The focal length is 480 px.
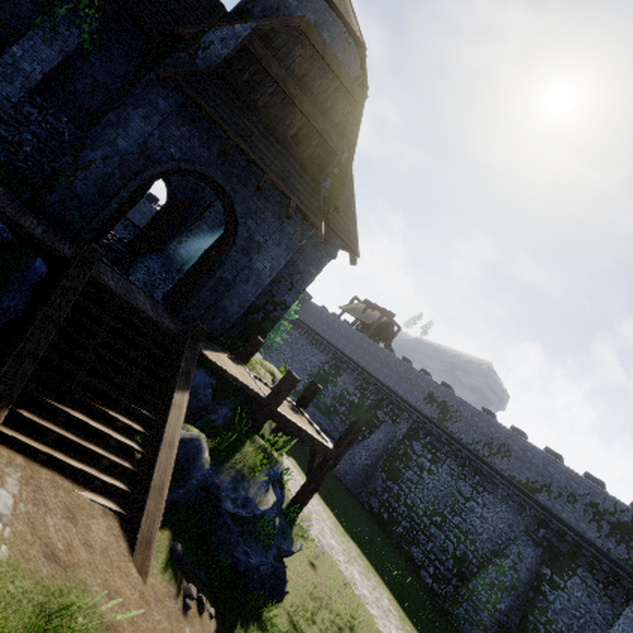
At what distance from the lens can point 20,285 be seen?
884 centimetres

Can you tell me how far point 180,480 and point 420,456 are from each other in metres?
28.3

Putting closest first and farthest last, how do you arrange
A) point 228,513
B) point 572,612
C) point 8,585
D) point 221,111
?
point 8,585 → point 228,513 → point 221,111 → point 572,612

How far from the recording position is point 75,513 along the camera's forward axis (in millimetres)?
7568

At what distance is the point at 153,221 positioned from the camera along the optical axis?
23.8 meters

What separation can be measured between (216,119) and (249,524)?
400 inches

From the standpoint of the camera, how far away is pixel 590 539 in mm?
25159

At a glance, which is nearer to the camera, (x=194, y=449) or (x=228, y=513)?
(x=194, y=449)

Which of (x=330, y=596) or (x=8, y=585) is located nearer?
(x=8, y=585)

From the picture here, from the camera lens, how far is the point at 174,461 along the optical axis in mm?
10134

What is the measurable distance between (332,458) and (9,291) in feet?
32.1

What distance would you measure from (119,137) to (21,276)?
5117 millimetres

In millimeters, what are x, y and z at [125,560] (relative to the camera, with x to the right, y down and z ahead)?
(-2845, 3585, 7795)

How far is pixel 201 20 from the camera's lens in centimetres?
1532

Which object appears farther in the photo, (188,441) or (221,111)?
(221,111)

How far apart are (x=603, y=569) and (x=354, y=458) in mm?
17373

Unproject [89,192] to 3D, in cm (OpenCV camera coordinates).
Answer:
(-581, -324, 1230)

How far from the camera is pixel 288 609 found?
14349mm

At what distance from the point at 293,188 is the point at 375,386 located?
30410mm

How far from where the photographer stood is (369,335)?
52551 mm

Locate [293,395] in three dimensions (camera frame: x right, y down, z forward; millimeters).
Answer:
(-1825, 6188, 40405)

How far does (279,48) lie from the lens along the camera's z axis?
1318 centimetres

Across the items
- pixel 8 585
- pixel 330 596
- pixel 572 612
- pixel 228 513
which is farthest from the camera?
pixel 572 612
